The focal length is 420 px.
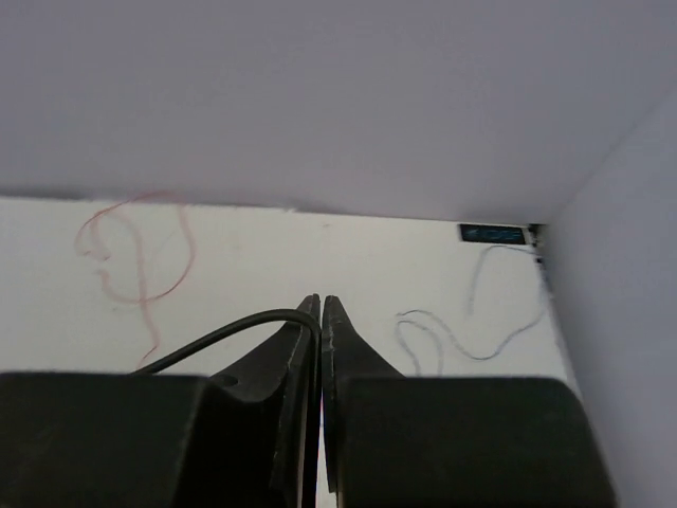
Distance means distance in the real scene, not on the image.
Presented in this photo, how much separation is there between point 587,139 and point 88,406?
610 mm

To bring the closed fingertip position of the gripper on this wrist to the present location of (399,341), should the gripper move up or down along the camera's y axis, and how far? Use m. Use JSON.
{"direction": "down", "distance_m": 0.089}

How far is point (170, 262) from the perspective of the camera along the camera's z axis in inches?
22.37

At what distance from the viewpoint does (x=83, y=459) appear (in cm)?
3.0

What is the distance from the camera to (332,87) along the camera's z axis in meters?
0.460

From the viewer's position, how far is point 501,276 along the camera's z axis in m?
0.609

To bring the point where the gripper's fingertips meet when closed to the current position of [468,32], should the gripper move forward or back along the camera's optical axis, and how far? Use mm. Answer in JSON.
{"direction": "forward", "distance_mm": 255}

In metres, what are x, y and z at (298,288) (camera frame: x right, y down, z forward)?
(-0.055, 0.038, 0.568)

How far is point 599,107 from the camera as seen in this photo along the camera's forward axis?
47.6 centimetres

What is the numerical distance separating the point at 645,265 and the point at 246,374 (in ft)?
1.863

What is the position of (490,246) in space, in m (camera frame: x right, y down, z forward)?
(0.232, -0.022, 0.634)

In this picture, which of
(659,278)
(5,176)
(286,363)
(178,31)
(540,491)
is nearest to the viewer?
(540,491)

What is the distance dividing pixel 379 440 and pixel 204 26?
46.3 centimetres

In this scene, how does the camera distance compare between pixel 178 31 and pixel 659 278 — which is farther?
pixel 659 278

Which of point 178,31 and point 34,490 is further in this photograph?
point 178,31

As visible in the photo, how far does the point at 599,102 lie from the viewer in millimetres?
471

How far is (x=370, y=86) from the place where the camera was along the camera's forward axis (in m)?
0.459

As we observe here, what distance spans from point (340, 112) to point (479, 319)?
330 millimetres

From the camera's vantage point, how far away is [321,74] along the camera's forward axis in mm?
446

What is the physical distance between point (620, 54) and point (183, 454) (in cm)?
54.3

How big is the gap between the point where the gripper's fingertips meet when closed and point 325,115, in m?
0.392

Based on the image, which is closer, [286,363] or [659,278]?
[286,363]

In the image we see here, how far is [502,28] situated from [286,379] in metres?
0.443

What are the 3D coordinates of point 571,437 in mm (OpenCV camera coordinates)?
(17, 13, 31)

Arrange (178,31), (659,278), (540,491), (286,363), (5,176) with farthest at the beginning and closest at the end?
(5,176), (659,278), (178,31), (286,363), (540,491)

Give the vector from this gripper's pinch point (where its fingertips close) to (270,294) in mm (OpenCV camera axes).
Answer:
(-86, 30, 409)

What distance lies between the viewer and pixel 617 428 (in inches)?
20.06
